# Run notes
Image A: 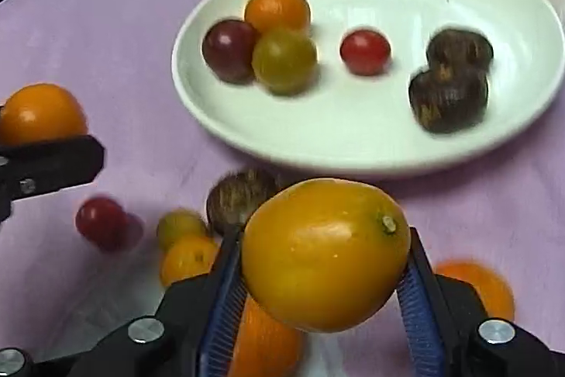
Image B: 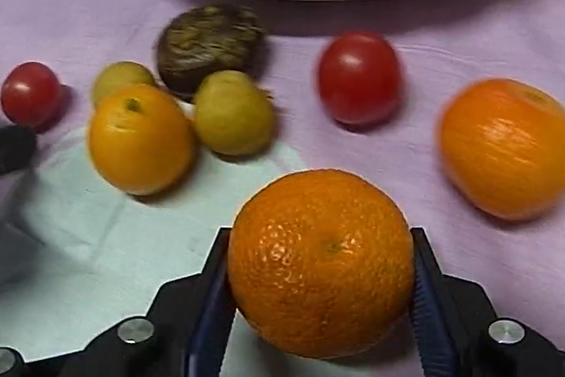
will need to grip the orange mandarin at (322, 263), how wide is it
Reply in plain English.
About 41 mm across.
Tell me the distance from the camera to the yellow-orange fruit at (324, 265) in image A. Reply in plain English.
It's 93 mm away.
